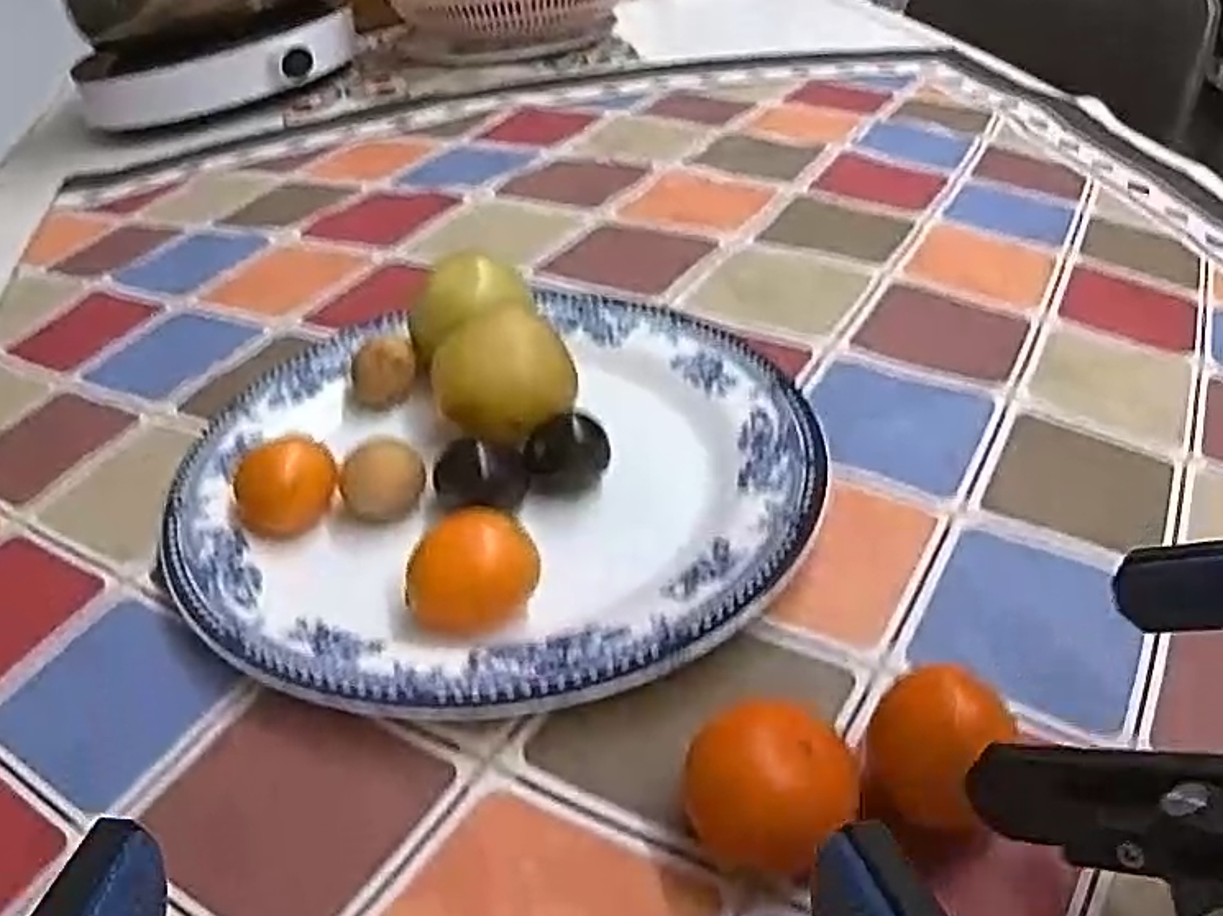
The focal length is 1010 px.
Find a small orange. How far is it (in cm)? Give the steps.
Location: (286, 486)
Edges: (233, 497), (340, 479)
Size in the image = sqrt((340 - 233)^2 + (497 - 479)^2) = 109 px
Physical size: about 3.5 cm
Distance from the camera = focal length * physical size / size in the image = 1010 * 3.5 / 109 = 32.4 cm
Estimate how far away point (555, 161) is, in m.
0.555
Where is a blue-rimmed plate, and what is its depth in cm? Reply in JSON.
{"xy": [672, 585], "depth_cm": 28.0}
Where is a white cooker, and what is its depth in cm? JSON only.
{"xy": [207, 84], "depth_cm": 68.6}
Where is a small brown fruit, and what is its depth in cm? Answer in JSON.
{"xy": [383, 371], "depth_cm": 36.5}
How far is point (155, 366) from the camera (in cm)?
43.5
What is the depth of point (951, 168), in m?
0.508
